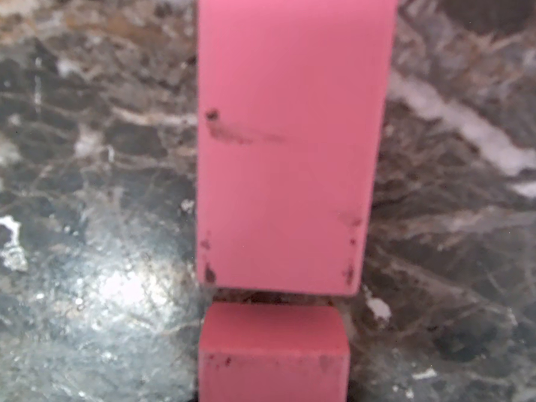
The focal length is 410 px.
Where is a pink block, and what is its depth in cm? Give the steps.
Position in the image: (307, 0)
Edge pixels: (198, 65), (386, 77)
Size in the image = √((386 - 198)² + (77 - 65)²) = 188 px
Actual size ≈ 2.8 cm
Depth = focal length × actual size / size in the image = 410 × 2.8 / 188 = 6.1 cm
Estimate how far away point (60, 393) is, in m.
0.099
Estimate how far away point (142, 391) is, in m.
0.097
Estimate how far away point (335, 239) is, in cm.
6.7
